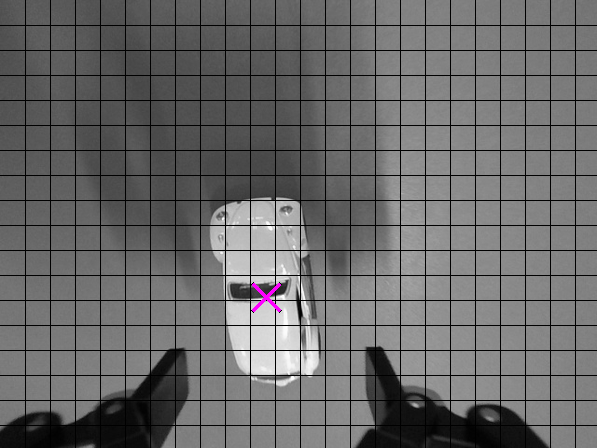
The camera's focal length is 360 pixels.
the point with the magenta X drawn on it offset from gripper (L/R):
left by 4mm
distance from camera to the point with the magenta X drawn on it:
155mm
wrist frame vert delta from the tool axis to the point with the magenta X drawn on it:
up by 30mm
